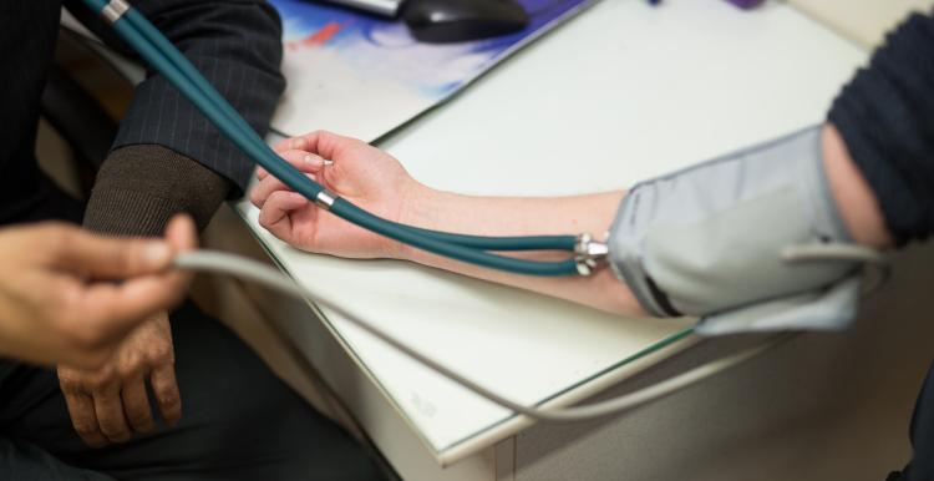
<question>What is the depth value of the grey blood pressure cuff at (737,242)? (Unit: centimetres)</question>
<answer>90.6 cm</answer>
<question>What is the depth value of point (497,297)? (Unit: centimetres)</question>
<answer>102.0 cm</answer>
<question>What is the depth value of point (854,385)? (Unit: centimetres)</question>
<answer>127.7 cm</answer>
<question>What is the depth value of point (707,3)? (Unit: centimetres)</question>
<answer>130.6 cm</answer>
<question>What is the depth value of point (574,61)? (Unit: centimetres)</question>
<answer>124.5 cm</answer>
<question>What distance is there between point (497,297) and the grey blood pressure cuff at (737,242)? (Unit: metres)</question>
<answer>0.204 m</answer>
